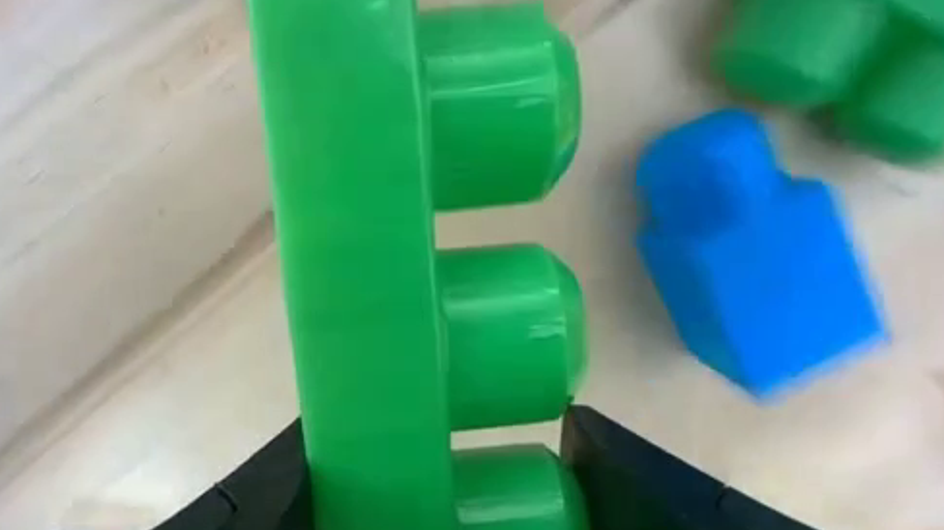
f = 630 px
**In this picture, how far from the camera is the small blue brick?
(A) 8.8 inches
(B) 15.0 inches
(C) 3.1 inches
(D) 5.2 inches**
D

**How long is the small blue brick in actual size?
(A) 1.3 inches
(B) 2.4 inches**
B

